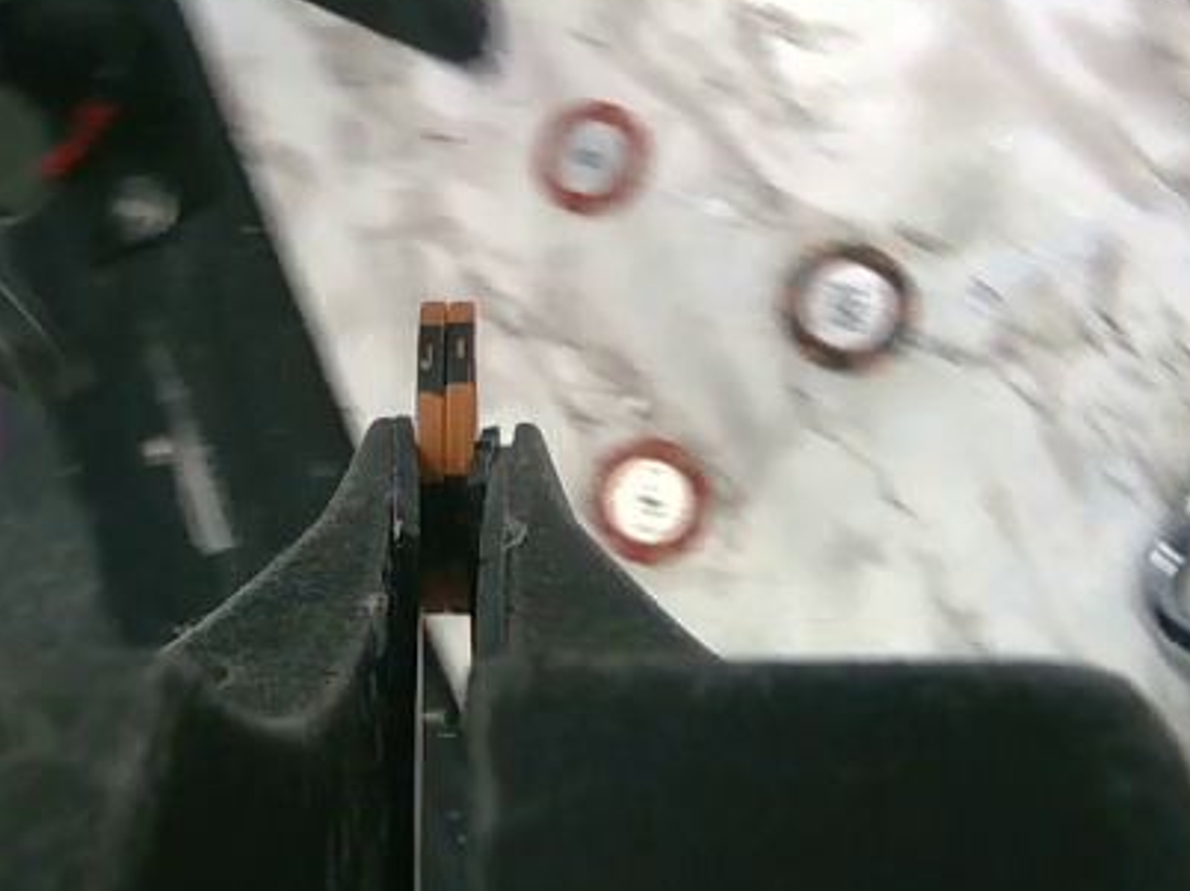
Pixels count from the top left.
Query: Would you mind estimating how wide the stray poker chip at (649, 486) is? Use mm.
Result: 37
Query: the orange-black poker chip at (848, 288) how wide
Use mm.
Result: 40
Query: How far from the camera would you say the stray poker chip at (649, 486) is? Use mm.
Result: 373
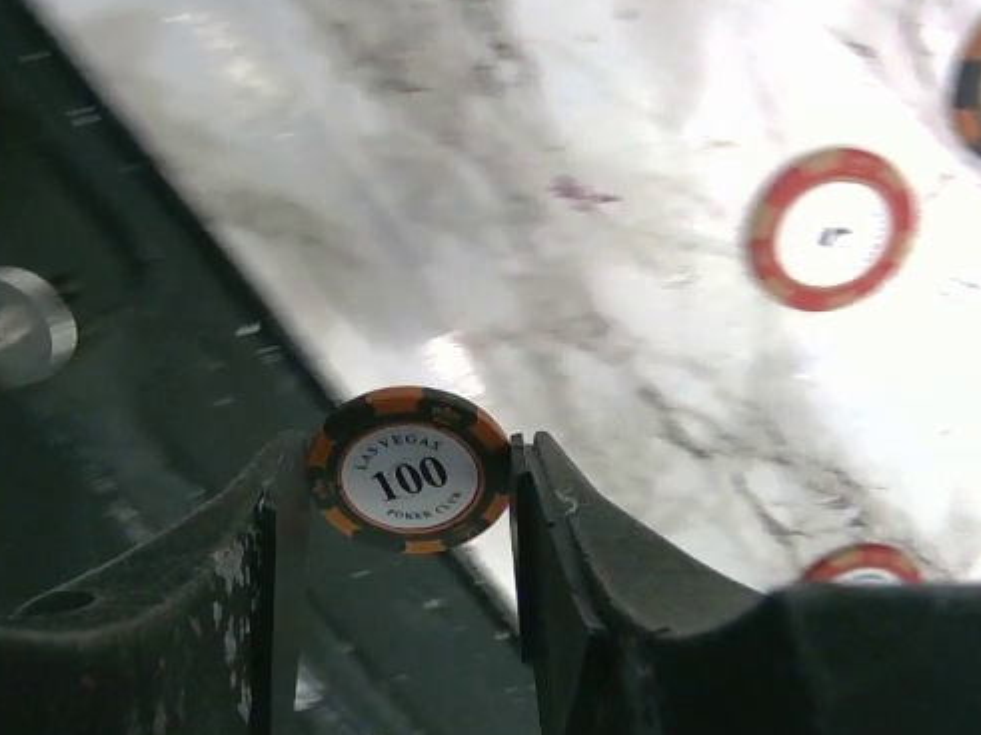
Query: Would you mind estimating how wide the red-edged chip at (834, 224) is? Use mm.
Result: 39
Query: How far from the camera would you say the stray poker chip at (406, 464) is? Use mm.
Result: 139
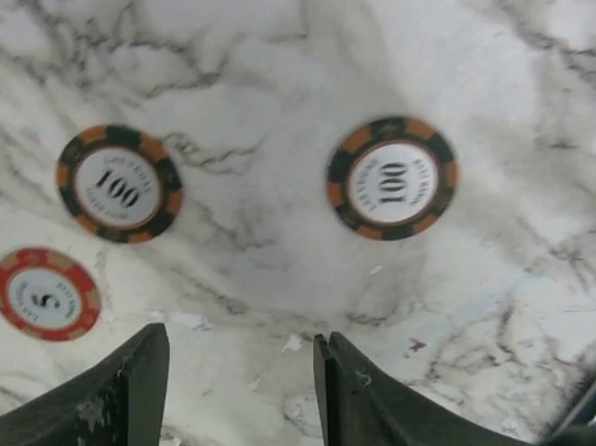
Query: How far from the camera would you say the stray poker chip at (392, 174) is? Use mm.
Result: 159
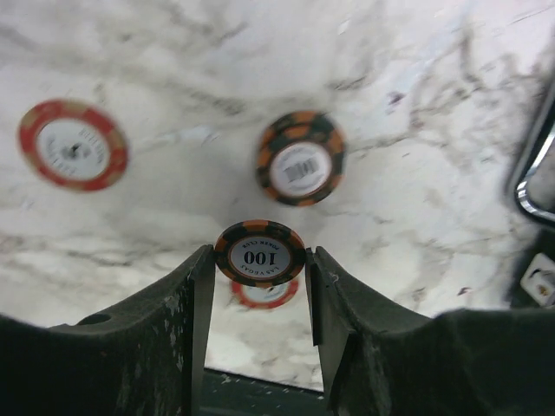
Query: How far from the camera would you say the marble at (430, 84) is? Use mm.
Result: 145
